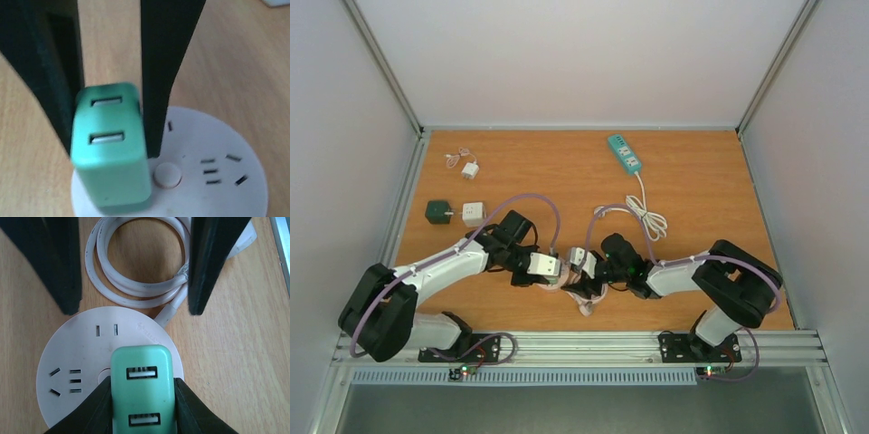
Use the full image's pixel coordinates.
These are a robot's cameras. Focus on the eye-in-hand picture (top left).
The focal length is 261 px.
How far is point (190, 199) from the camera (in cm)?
12.3
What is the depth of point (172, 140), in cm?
14.7
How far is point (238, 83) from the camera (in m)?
0.217
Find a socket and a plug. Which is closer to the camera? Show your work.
Socket: pixel (199, 216), depth ≈ 11.8 cm
Plug: pixel (110, 156), depth ≈ 8.6 cm
Depths: 8.6 < 11.8
Closer: plug
